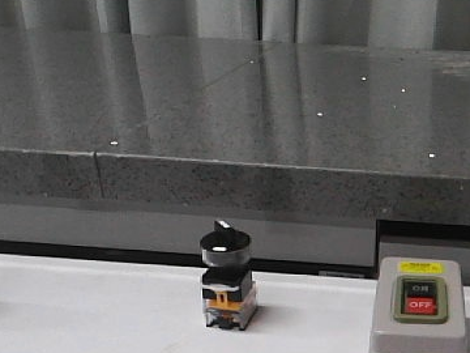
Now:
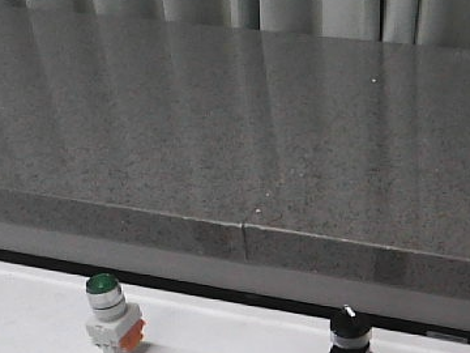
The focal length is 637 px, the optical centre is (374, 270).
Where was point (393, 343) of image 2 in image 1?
[280, 282]
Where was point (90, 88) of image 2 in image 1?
out of view
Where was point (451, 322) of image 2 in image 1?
[344, 258]
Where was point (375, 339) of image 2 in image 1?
[259, 281]
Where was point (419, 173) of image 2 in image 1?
[301, 116]
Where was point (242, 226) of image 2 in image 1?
[94, 155]
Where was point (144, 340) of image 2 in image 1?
out of view
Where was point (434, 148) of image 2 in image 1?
[316, 101]
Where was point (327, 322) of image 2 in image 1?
[203, 269]
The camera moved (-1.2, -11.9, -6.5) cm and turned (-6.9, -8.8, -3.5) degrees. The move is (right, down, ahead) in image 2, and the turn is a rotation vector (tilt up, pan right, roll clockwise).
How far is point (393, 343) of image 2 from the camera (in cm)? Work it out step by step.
Match in image 1: (280, 282)
Lens distortion: small
Corrected for the turn = (280, 282) rotated by (6.9, 8.8, 3.5) degrees = (380, 202)
Parallax in y = 202 - 343 = -141 px
Pixels from centre = 202 - 270 = -68 px
Depth = (focal length · move down - pixels from centre · move ahead) / parallax = (637 · (-11.9) - (-68) · (-6.5)) / (-141) = (-7580.3 - 442) / (-141) = -8022.3 / (-141) = 56.9 cm
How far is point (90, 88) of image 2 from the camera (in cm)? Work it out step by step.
Match in image 1: out of view, so can't triangulate
Depth ≈ 87.2 cm
